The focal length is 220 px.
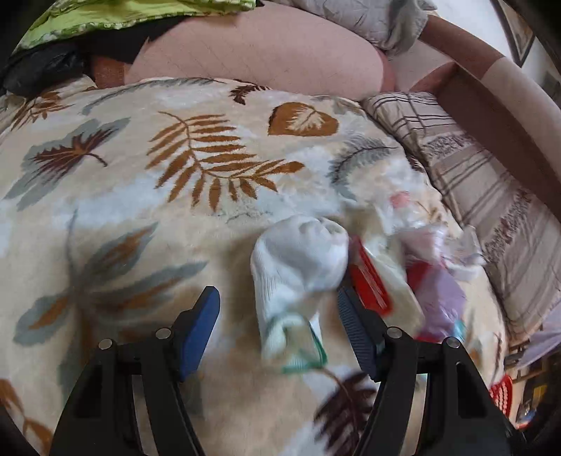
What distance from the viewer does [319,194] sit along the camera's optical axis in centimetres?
21.8

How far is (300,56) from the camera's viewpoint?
1.121 ft

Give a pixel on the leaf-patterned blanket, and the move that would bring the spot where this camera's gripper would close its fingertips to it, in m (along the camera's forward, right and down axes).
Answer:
[140,196], offset (0.014, -0.111, -0.064)

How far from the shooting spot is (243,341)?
123 millimetres

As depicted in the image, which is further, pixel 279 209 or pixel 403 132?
pixel 403 132

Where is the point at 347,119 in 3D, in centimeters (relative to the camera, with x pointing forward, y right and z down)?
(38.0, 13.8, -23.1)

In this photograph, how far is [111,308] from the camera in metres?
0.10

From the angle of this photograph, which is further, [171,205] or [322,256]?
[171,205]

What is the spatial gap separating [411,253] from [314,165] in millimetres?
146

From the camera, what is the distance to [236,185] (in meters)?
0.18

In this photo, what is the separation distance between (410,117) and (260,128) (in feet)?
1.33

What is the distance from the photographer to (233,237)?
0.16 meters

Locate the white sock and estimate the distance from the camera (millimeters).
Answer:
(298, 270), 103 millimeters

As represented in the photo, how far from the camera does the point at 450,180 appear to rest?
350 mm

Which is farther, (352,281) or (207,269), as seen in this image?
(352,281)

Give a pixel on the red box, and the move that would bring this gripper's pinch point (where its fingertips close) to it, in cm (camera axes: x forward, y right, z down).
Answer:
[368,284], offset (1.8, 6.7, 0.4)

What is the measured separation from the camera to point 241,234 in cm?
16.2

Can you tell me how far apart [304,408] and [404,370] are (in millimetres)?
95

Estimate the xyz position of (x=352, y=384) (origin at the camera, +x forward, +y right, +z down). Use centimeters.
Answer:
(12.6, 5.5, 11.4)

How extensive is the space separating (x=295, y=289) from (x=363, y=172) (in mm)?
234
